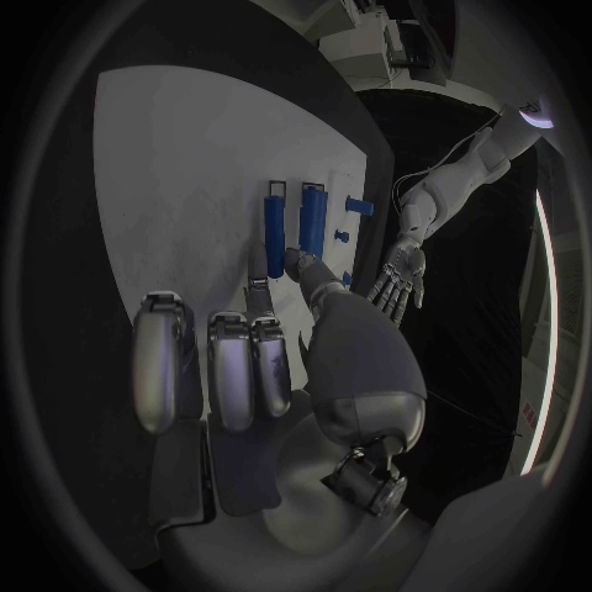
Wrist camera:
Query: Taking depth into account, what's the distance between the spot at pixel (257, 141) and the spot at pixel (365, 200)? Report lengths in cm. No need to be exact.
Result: 30cm
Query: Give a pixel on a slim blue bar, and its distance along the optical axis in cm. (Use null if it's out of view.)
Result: (275, 236), 13cm
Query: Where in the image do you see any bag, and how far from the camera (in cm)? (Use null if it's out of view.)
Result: null
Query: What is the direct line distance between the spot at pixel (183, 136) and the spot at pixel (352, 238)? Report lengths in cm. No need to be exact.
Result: 31cm
